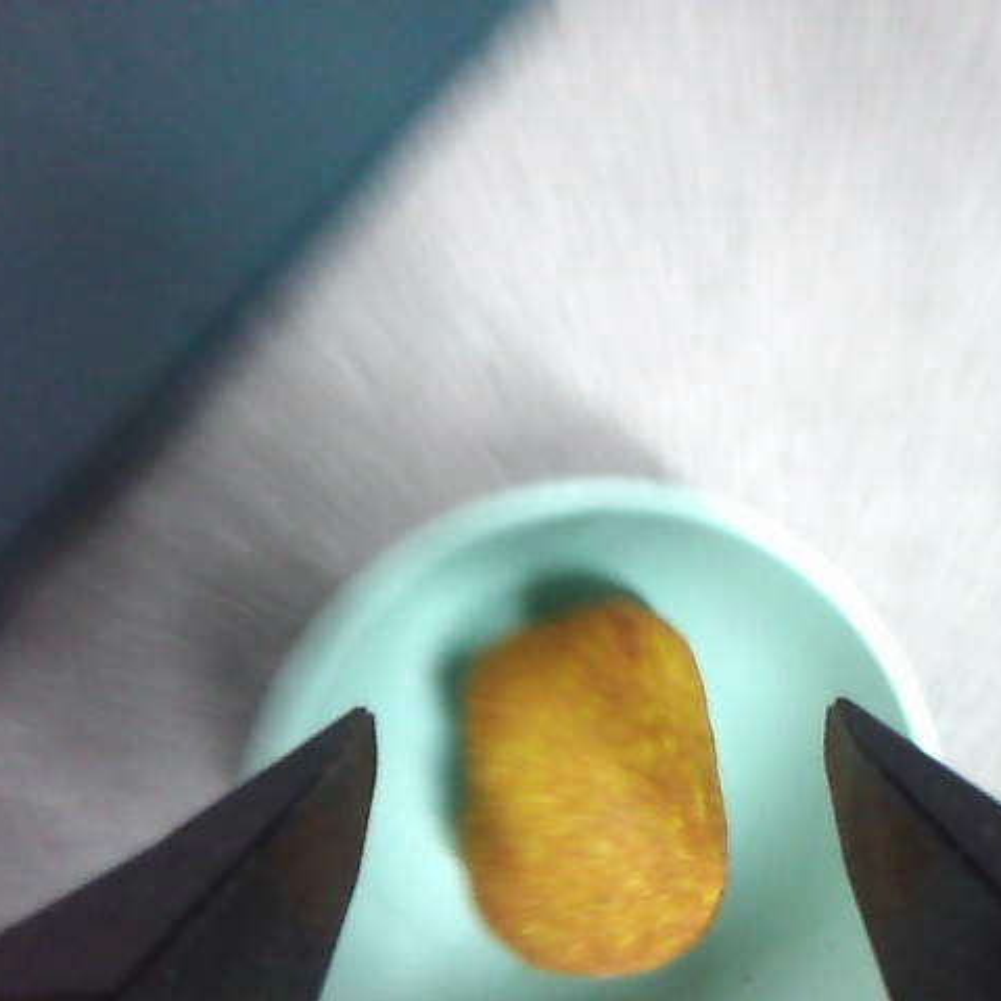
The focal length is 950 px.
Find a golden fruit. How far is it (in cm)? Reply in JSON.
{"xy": [594, 813], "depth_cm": 17.0}
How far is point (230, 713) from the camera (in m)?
0.204
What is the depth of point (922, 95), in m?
0.246
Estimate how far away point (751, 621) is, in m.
0.203
